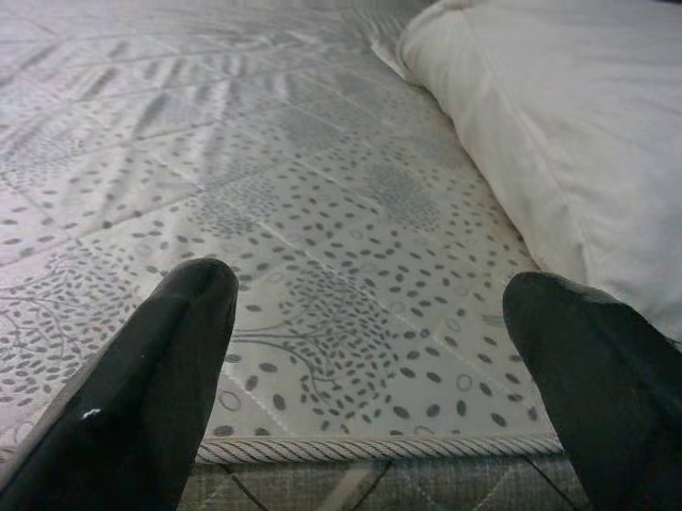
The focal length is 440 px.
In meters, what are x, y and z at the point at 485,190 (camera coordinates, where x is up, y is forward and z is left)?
(0.069, 0.455, -0.148)

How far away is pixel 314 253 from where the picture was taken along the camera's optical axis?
1.032 feet

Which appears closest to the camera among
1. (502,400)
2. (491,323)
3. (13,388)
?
(13,388)

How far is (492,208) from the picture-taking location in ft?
1.40

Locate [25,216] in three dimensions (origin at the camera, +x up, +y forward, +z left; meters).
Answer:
(0.027, 0.294, 0.219)

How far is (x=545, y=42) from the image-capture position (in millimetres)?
385

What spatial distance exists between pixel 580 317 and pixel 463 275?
25.6 cm

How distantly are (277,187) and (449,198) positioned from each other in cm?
16.9

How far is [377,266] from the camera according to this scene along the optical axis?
12.44 inches

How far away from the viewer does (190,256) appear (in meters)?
0.29

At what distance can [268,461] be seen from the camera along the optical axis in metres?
0.20

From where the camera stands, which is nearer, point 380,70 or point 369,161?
point 369,161

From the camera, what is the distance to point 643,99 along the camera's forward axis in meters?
0.29

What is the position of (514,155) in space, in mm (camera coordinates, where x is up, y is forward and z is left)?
(84, 365, -143)

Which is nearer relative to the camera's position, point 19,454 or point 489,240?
point 19,454

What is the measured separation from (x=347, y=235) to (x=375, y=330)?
96 mm

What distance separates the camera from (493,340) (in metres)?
0.28

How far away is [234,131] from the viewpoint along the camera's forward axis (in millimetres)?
446

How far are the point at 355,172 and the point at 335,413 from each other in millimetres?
260

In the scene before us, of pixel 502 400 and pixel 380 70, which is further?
pixel 380 70

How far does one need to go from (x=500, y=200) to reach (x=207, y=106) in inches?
13.04

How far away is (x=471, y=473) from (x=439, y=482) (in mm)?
18

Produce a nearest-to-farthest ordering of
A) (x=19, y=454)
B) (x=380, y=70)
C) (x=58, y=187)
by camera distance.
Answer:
(x=19, y=454) → (x=58, y=187) → (x=380, y=70)
